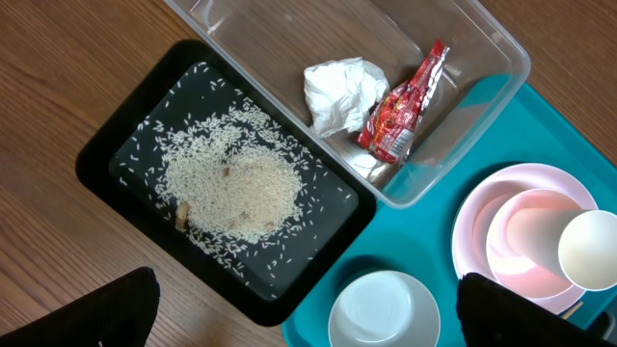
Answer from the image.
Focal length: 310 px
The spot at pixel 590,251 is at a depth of 0.287 m.
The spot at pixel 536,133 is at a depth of 0.376 m.
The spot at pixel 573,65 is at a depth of 0.378 m.
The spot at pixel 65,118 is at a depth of 0.346 m.
